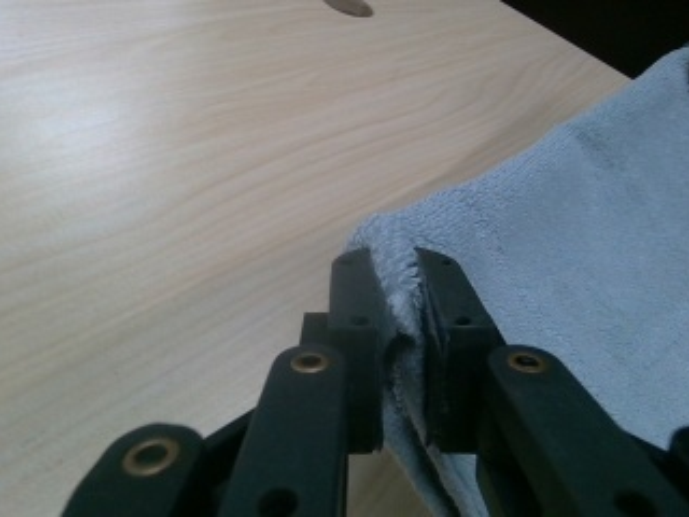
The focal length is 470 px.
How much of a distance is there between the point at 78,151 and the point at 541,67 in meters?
0.432

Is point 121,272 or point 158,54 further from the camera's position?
point 158,54

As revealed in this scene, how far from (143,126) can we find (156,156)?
2.5 cm

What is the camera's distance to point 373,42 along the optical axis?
1.291ft

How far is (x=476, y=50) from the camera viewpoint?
0.447m

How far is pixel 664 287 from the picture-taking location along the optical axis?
0.841 ft

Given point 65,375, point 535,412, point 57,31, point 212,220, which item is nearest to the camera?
point 535,412

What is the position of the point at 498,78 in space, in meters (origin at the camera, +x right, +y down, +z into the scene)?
(0.138, -0.162, 0.418)

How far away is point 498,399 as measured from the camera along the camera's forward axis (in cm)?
6.9

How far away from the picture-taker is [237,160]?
250mm

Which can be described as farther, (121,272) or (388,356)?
(121,272)

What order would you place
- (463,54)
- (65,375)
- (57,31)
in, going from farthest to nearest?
(463,54)
(57,31)
(65,375)

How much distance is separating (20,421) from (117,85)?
0.627 ft

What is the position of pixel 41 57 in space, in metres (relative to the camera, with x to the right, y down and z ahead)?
(-0.169, -0.113, 0.260)

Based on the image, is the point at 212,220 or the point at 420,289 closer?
the point at 420,289

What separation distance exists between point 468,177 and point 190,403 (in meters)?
0.218

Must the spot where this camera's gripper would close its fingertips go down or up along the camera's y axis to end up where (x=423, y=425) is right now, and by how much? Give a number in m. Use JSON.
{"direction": "down", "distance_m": 0.025}

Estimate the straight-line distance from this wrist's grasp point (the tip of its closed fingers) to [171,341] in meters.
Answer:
0.099

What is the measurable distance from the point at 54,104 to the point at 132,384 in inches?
6.44

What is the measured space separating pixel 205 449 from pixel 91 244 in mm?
160

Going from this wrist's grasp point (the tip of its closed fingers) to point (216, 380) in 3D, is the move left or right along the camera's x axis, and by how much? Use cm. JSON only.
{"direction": "left", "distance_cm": 5.7}

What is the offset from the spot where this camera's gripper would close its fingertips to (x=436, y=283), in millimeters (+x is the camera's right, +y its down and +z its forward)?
(9, -2, -18)

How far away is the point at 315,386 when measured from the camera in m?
0.067

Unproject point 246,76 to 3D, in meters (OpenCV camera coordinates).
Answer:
(-0.064, -0.119, 0.305)

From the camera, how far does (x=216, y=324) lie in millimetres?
185

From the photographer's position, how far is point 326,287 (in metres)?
0.211

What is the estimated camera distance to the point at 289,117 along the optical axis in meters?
0.289
